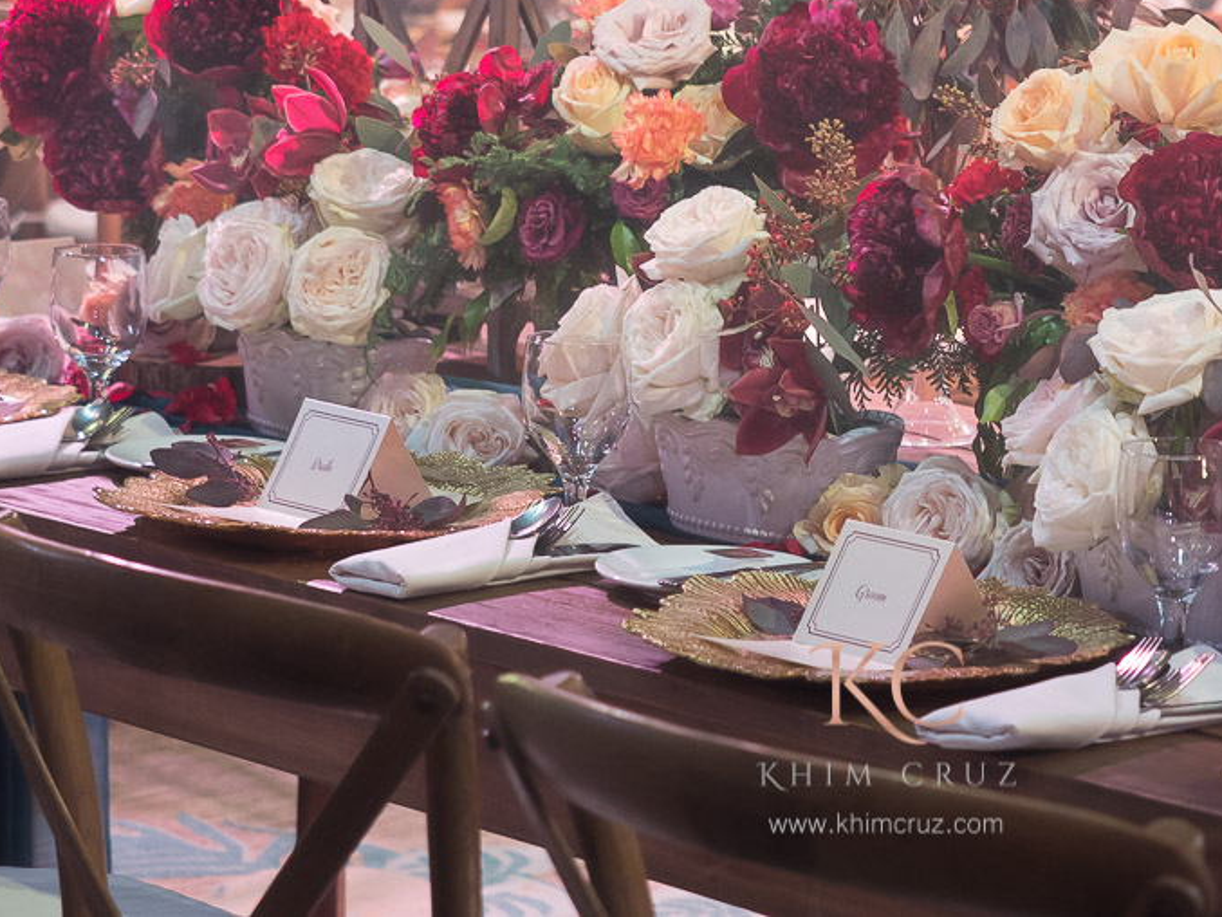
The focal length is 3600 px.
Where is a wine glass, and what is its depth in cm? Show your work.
Location: (1179, 518)
Opposite edges: (1172, 648), (1183, 439)
Size in the image = √((1183 − 1172)² + (648 − 439)²) = 209 px
Real size ≈ 13.6 cm
Depth = focal length × real size / size in the image = 3600 × 13.6 / 209 = 234.3 cm
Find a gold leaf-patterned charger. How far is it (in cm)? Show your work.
Location: (731, 621)
Opposite edges: (625, 621), (1130, 636)
Size in the image = √((1130 − 625)² + (636 − 621)²) = 505 px
Real size ≈ 34.2 cm
Depth = focal length × real size / size in the image = 3600 × 34.2 / 505 = 243.8 cm
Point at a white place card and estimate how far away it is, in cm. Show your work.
Location: (888, 592)
Opposite edges: (804, 611), (968, 576)
Size in the image = √((968 − 804)² + (611 − 576)²) = 168 px
Real size ≈ 11.2 cm
Depth = focal length × real size / size in the image = 3600 × 11.2 / 168 = 240.0 cm
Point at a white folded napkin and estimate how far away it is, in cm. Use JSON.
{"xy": [1089, 706], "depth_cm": 225.5}
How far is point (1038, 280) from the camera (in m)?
2.555
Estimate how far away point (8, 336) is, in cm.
315.5
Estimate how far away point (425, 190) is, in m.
2.889
